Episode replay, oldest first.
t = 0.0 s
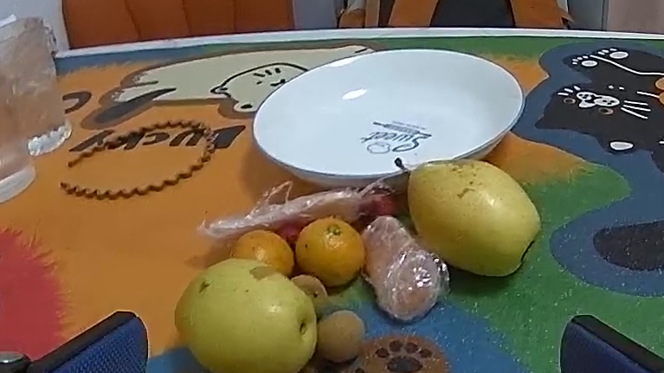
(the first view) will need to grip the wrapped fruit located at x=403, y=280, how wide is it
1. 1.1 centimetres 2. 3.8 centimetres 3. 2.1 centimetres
2.
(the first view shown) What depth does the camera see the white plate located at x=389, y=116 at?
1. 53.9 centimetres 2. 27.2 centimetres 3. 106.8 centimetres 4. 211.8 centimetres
1.
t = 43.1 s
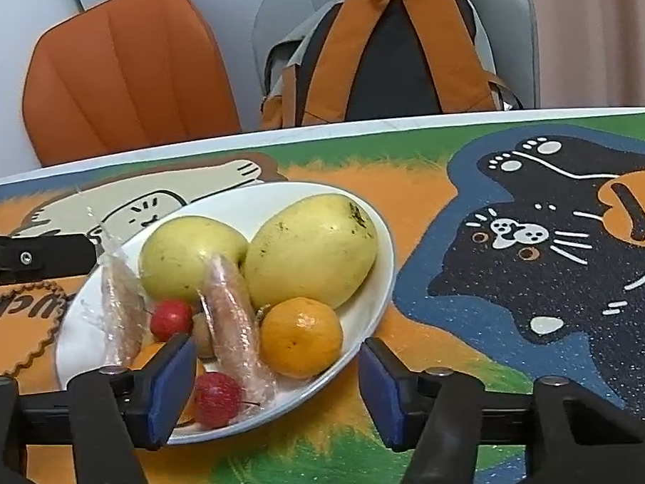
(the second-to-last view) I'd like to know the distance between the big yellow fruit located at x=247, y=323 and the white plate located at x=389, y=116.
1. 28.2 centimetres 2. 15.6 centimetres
1.
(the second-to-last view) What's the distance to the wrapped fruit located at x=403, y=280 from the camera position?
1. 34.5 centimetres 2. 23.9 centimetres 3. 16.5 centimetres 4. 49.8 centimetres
1.
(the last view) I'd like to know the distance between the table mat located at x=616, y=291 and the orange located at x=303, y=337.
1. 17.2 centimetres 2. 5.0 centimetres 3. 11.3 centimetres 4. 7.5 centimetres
1.
